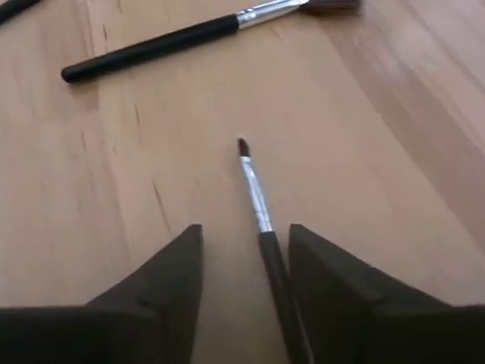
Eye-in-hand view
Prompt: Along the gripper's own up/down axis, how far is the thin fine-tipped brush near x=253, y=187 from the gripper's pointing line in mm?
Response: Up: 20 millimeters.

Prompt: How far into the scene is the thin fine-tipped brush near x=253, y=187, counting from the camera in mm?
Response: 98 millimeters.

